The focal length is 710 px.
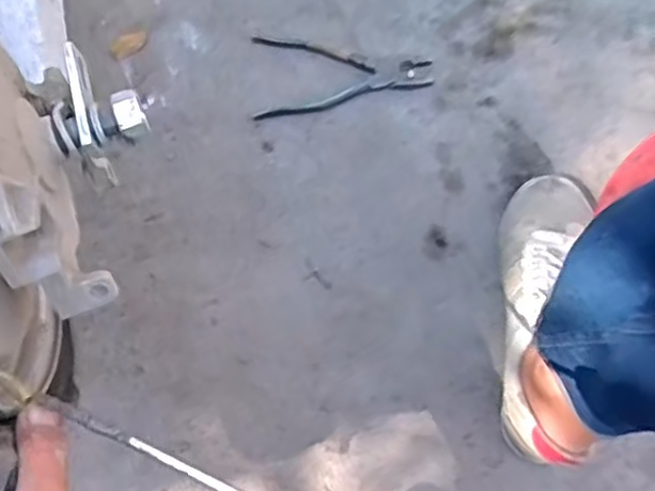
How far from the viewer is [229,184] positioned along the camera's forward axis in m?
0.735

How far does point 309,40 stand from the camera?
0.757m

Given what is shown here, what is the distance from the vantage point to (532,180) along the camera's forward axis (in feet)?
2.344

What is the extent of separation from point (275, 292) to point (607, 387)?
32.6cm

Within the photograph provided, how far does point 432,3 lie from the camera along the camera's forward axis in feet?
2.489

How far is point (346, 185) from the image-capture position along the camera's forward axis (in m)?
0.727

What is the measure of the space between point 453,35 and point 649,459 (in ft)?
1.505

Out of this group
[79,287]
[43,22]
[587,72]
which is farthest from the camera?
[587,72]

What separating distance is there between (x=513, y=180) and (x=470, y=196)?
0.152 ft

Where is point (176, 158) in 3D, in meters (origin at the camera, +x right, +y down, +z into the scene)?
(-0.158, -0.091, 0.744)

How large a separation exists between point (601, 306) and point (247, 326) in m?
0.336

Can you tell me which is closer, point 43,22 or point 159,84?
point 43,22

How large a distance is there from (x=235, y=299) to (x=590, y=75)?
0.433 meters

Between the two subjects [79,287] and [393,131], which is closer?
[79,287]

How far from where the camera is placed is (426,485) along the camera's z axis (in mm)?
684

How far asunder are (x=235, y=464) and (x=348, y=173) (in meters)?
0.312

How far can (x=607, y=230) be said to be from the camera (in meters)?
0.499

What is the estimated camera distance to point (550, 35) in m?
0.748

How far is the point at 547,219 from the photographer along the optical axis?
0.683m

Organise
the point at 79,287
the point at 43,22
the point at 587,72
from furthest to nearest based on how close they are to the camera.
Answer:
the point at 587,72
the point at 43,22
the point at 79,287

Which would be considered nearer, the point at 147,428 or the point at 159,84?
the point at 147,428

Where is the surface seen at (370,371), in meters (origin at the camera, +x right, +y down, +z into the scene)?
(0.042, 0.124, 0.701)

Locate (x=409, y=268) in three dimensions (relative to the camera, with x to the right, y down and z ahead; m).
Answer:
(0.081, 0.023, 0.708)
